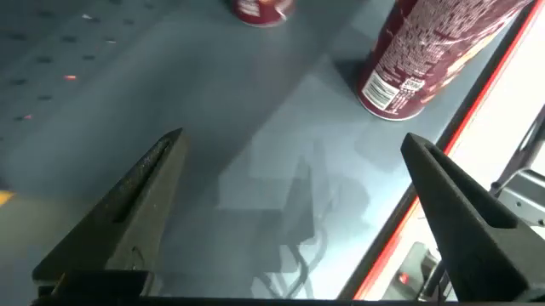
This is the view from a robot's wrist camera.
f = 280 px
In this image, the depth of the spot at pixel (149, 104) is roughly 0.248 m.
The distance from the camera to the spot at pixel (356, 254) is 0.218 m.
From the lens, the spot at pixel (522, 189) is about 0.378 m away.
From the viewpoint of this photo, the spot at pixel (112, 233) is 0.075 m away.
Measured in 3D, the distance from the spot at pixel (356, 254) to the spot at pixel (226, 45) is 0.218 m.
Comparing the spot at pixel (226, 45) and the spot at pixel (113, 232), the more distant object is the spot at pixel (226, 45).
